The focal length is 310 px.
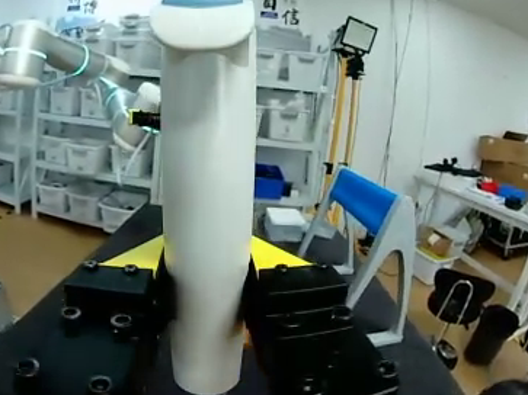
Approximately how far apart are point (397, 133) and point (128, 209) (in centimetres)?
252.8

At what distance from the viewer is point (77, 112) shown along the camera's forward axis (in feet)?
6.84

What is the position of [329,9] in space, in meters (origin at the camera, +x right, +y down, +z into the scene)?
(0.682, -1.687, 2.424)

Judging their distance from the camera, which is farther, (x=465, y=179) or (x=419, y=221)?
(x=419, y=221)

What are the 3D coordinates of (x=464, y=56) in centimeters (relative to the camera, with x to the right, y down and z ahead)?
(234.8, -136.8, 264.3)

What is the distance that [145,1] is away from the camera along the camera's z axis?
225.6cm

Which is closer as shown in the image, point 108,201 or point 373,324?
point 373,324

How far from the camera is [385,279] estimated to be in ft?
7.41

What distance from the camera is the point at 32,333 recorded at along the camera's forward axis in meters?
0.35

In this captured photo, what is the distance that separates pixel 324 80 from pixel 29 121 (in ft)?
8.76

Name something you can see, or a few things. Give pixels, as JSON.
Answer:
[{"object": "pipette", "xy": [205, 153]}]

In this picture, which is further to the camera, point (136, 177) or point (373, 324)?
point (136, 177)

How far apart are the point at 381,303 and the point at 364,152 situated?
2.35 metres

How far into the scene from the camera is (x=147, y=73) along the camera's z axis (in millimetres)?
1974

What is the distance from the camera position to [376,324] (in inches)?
21.56

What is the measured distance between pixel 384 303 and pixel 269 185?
1616 mm

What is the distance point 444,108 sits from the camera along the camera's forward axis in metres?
2.76

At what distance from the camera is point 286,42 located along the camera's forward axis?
8.104 feet
